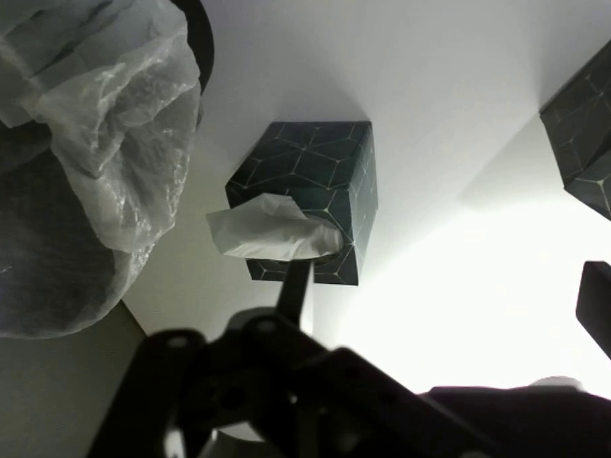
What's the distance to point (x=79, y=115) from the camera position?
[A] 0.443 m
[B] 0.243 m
[B]

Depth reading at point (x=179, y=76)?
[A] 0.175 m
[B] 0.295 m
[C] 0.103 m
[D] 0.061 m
[B]

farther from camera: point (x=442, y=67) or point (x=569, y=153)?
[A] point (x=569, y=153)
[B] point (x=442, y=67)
[B]

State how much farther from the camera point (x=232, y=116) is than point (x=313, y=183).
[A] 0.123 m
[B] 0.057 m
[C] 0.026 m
[A]

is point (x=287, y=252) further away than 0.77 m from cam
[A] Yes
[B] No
[B]

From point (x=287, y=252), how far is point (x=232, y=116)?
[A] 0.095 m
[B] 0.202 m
[B]

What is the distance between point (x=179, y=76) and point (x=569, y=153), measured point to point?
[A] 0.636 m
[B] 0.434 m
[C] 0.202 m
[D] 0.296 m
[D]

